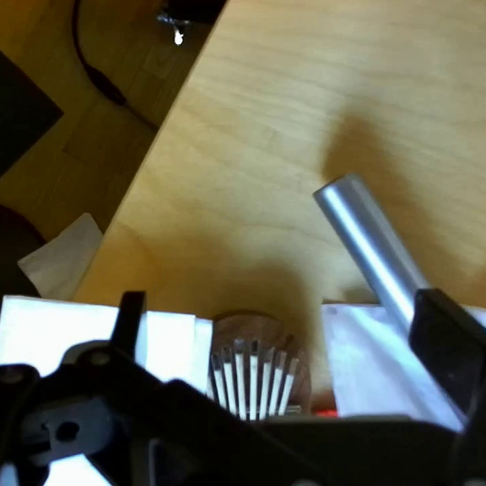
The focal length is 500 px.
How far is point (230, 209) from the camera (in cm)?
22.2
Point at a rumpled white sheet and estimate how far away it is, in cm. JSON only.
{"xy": [355, 364], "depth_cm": 20.7}
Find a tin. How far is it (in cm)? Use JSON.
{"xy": [256, 364], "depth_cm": 19.4}
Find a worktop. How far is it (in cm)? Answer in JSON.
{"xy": [428, 88], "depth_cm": 22.8}
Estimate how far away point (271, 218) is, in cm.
22.2
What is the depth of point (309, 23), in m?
0.23
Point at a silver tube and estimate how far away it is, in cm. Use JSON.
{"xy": [370, 243], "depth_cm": 20.3}
